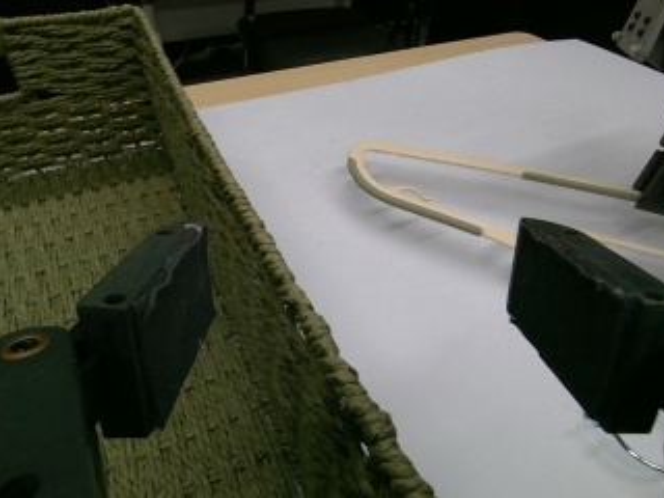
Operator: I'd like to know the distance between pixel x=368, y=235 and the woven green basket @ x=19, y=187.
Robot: 27.1 centimeters
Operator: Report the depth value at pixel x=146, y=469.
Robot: 20.5 centimeters
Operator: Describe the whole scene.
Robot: Two dark gripper fingers reach into view above a table covered with a white sheet. A green woven basket fills the left side, and a cream hanger with grey textured strips lies to the right. The background is dark, with a strip of bare wooden table edge visible.
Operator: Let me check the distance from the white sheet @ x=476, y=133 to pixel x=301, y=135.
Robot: 17.3 centimeters
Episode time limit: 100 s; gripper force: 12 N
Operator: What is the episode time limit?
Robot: 100 s
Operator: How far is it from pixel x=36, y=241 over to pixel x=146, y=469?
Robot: 18.9 centimeters
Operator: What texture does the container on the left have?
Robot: It has a woven, rope-like texture with a braided rim.
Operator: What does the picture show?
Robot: A green woven basket and a cream hanger sit on a white-covered table, seen between two dark gripper fingers.
